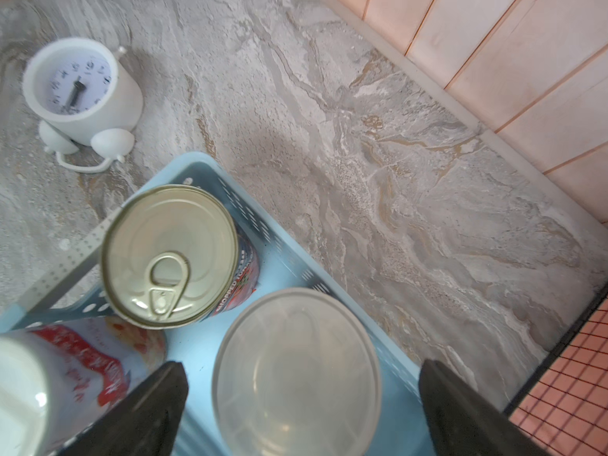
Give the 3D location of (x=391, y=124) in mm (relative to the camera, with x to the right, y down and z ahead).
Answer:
(99, -109, 291)

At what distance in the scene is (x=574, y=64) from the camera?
0.23 m

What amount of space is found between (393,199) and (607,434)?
0.715ft

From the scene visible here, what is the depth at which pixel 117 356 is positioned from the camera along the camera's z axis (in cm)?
17.1

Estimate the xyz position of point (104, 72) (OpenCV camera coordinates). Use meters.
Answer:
(-0.200, -0.146, 0.263)

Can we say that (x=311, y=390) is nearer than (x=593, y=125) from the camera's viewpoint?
Yes

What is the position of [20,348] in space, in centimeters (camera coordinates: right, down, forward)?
(-13.2, 5.2, 12.4)

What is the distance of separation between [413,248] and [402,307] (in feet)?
0.18

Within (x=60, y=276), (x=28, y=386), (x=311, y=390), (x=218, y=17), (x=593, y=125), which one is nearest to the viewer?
(x=311, y=390)

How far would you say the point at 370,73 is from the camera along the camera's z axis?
305 mm

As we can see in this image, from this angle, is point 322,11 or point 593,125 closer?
point 593,125

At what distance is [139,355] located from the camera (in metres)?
0.19

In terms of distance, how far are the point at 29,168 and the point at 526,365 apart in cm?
52.1

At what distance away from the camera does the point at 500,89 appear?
0.914 feet

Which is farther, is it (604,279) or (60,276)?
(604,279)

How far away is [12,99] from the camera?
0.29 m

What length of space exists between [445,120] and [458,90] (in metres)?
0.04

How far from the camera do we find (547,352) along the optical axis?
0.798 ft

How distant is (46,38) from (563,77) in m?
0.55

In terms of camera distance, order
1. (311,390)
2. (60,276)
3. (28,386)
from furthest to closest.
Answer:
(60,276), (28,386), (311,390)

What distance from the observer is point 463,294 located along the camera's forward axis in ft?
0.83

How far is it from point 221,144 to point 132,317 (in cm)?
19.2

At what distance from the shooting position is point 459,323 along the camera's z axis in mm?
247
